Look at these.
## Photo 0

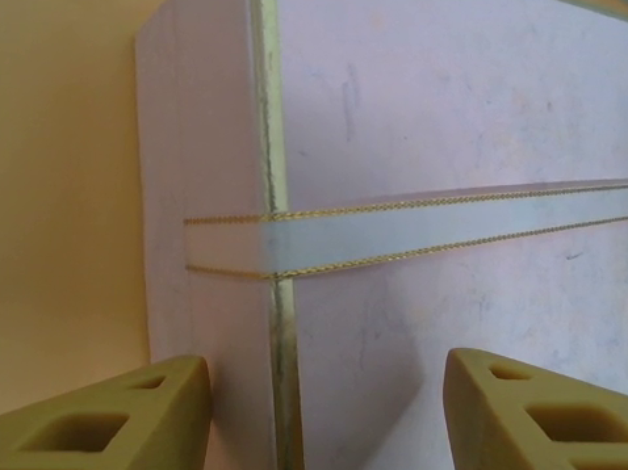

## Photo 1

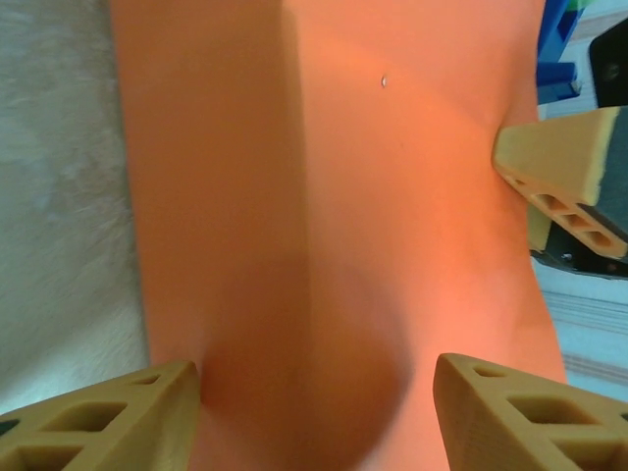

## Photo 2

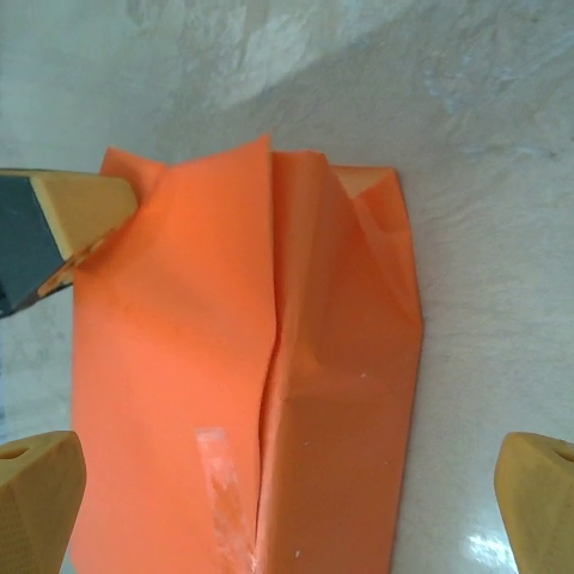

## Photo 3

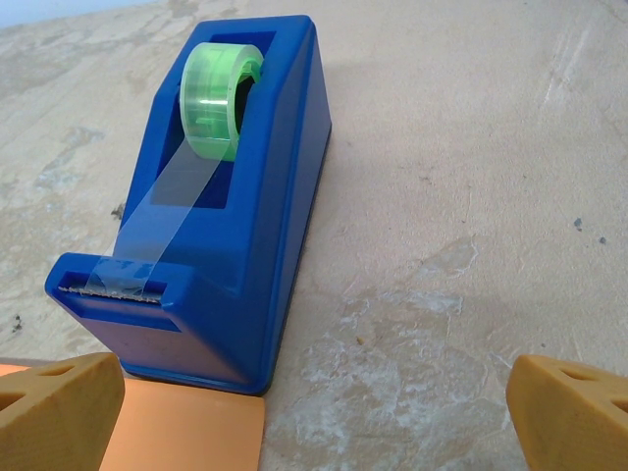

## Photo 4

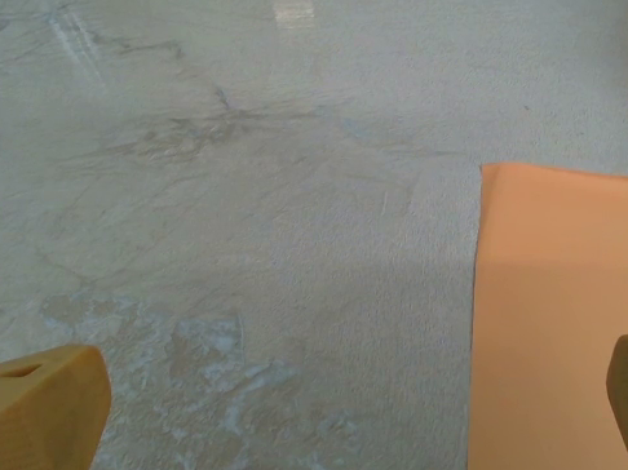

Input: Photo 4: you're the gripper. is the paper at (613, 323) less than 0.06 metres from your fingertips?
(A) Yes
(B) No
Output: B
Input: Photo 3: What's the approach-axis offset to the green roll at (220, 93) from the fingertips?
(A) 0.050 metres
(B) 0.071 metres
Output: B
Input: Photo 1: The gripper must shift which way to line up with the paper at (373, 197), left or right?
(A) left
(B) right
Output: B
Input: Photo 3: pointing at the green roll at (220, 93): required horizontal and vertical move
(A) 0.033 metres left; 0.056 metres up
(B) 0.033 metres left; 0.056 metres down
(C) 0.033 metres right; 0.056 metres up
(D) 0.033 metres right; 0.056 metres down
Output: A
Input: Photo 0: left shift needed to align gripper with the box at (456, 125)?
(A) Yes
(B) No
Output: B
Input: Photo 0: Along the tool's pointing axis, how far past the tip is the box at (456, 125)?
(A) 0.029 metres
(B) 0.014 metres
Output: A
